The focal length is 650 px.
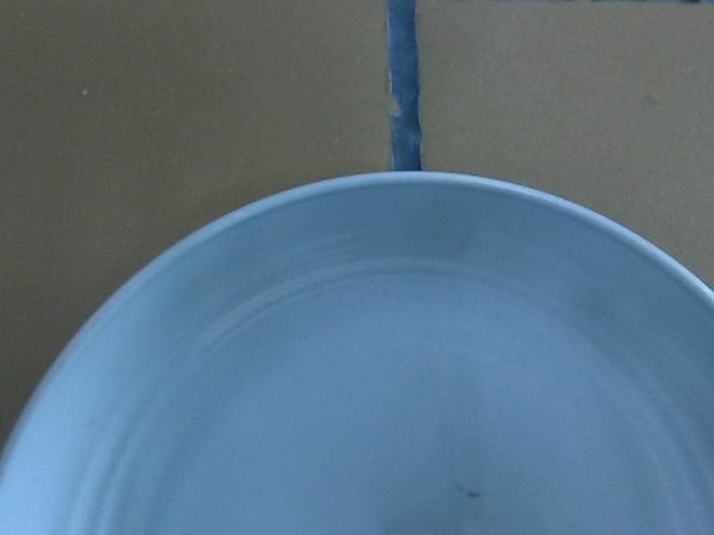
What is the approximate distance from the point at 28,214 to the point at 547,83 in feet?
0.532

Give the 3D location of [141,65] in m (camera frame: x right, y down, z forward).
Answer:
(-0.067, -0.063, 0.201)

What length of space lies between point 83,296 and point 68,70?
7.2 cm

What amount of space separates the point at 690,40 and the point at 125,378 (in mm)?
201

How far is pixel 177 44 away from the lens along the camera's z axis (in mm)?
203

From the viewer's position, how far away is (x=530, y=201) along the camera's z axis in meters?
0.169

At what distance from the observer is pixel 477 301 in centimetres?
18.2

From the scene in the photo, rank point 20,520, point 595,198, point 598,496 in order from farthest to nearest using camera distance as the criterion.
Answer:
point 595,198, point 598,496, point 20,520

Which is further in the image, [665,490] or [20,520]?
[665,490]

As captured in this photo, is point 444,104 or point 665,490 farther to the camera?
point 444,104

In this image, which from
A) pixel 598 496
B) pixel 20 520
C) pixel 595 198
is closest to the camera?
pixel 20 520

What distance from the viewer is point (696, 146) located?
201mm

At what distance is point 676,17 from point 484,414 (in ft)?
0.478

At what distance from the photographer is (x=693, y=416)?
172 mm

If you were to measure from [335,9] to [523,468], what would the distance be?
150mm

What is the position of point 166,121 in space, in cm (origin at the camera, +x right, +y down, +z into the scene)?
(-5.8, -4.4, 19.7)

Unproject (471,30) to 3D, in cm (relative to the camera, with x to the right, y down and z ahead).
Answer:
(3.7, -7.7, 20.8)

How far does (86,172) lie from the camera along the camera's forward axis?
192 millimetres

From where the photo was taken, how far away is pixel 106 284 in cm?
18.5

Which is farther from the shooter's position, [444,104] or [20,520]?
[444,104]

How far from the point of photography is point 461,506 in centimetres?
17.1

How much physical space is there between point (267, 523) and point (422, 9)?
16.1 cm

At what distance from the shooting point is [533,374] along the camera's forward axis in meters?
0.179
